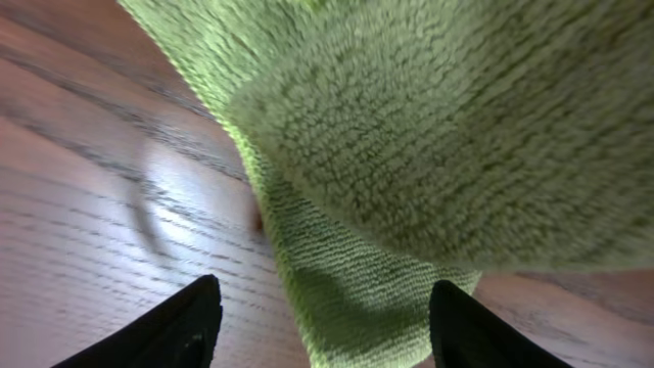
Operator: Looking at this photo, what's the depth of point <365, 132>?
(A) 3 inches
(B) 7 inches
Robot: (A) 3 inches
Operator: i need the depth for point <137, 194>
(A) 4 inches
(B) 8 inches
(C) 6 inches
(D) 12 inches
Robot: (A) 4 inches
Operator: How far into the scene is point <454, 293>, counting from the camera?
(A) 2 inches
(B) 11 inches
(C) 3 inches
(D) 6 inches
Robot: (C) 3 inches
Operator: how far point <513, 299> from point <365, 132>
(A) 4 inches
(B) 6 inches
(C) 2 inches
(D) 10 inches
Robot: (A) 4 inches
